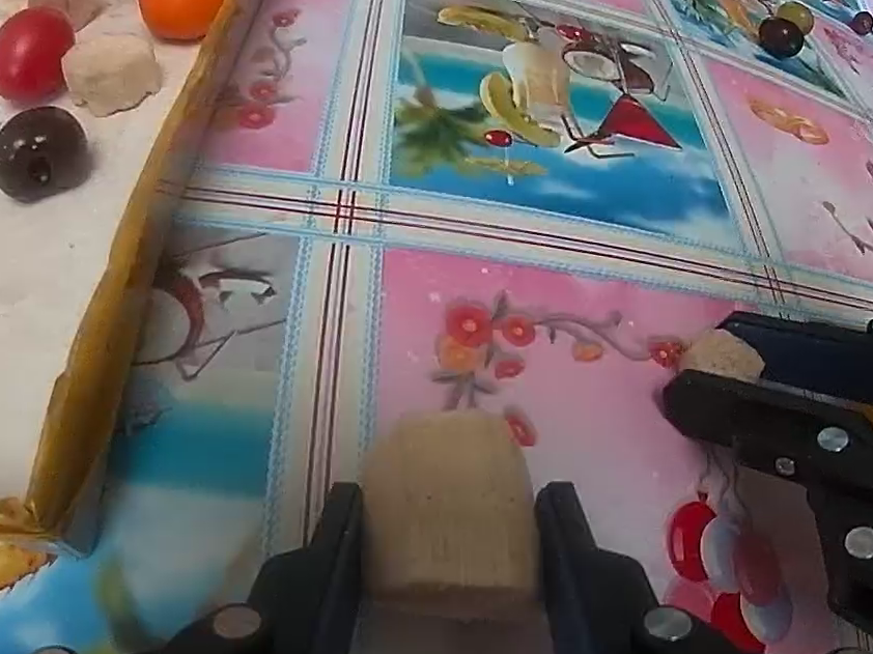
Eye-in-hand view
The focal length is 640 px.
Which object, the pale chunk or the bigger beige block, has more distance to the camera?
The pale chunk, it's more distant.
Determine whether the bigger beige block is narrower than 0.5 inches.
No
I need the actual distance from the pale chunk at (x=721, y=357) to the bigger beige block at (x=451, y=520), not the on-screen one. Give it in inches.
It comes to 3.8 inches.
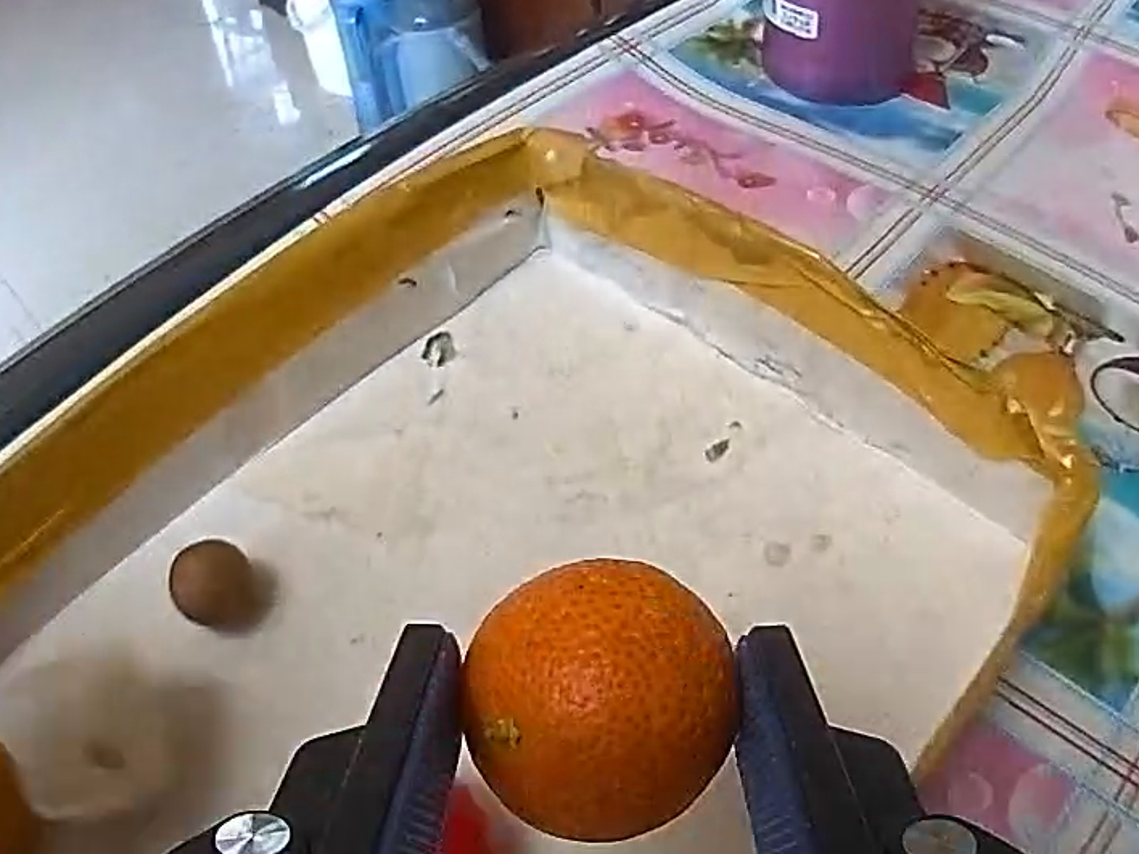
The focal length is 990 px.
Which object, the brown ball or the orange, has more distance to the camera?
The brown ball, it's more distant.
Determine whether the orange is narrower than 0.5 inches.
No
I need the actual distance from the brown ball at (x=208, y=579) to the orange at (x=599, y=700), not the on-screen one. Give it in inches.
It comes to 5.7 inches.
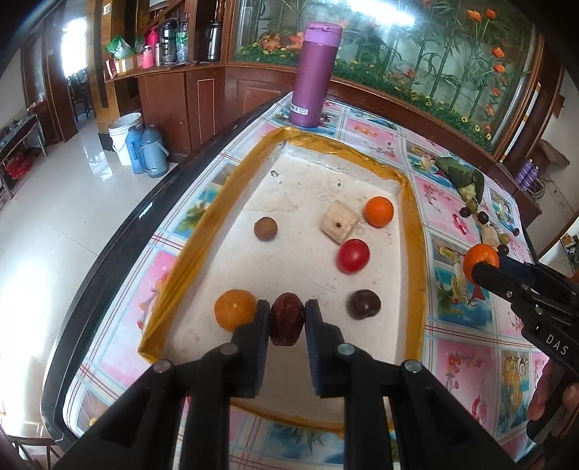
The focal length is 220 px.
Which object, the dark red date or the red tomato, has more distance to the camera?
The red tomato, it's more distant.
I need the actual distance from the pale wooden block at (x=339, y=221) to the brown round fruit at (x=265, y=229), not the on-screen one. Give it in inches.
It comes to 2.7 inches.
